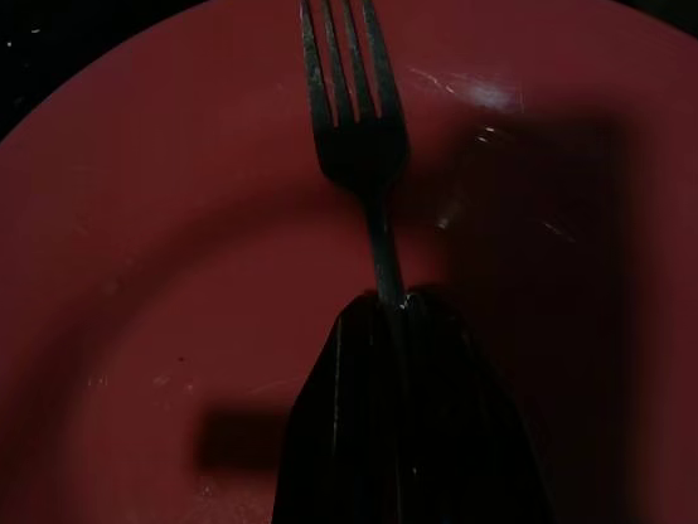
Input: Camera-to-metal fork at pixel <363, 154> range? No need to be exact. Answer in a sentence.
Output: The camera is 0.12 metres from the metal fork at pixel <363, 154>.
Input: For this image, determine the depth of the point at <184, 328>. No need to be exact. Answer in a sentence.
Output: I'd estimate 0.12 metres.
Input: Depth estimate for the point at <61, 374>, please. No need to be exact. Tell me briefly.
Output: Approximately 0.11 metres.
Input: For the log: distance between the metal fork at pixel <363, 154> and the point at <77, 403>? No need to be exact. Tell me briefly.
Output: roughly 0.08 metres
